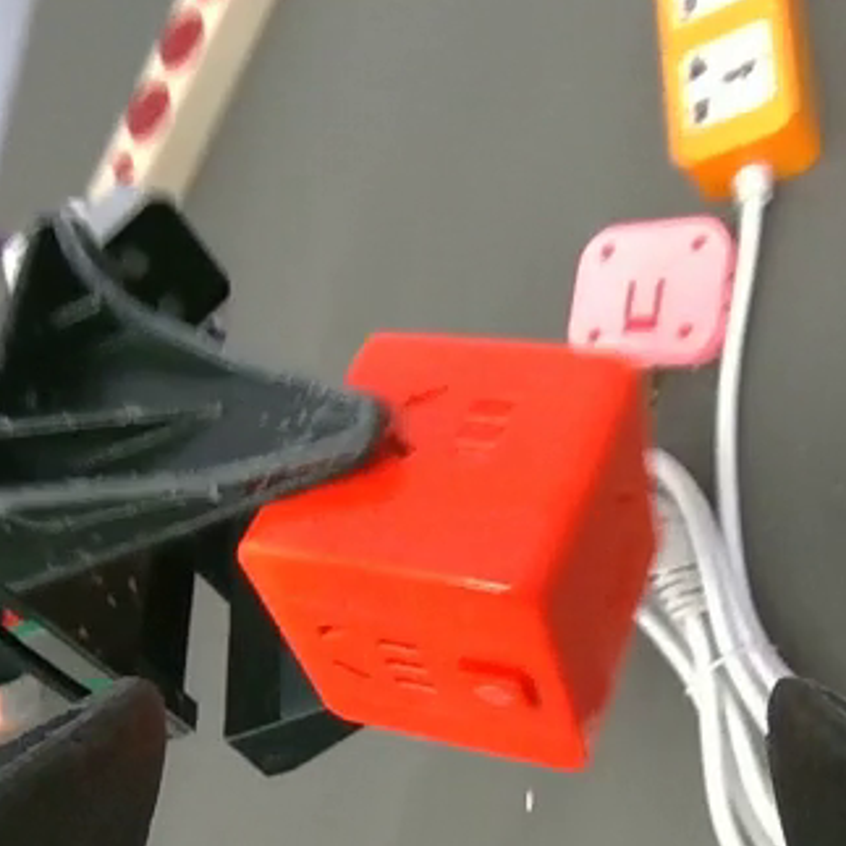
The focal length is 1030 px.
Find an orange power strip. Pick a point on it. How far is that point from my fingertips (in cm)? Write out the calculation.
Where the fingertips would meet: at (464, 701), depth ~ 14.9 cm
Orange power strip: at (737, 69), depth ~ 38.4 cm
Ahead = object depth - fingertip depth = 38.4 - 14.9 = 23.5 cm
Right of the fingertips ~ 9.7 cm
Down from the fingertips ~ -20.5 cm
Total distance = sqrt(ahead**2 + right**2 + down**2) = sqrt(23.5**2 + 9.7**2 + (-20.5)**2) = 32.7 cm
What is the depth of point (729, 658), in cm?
34.9
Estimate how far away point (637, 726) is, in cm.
39.2
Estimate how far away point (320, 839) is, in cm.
46.7
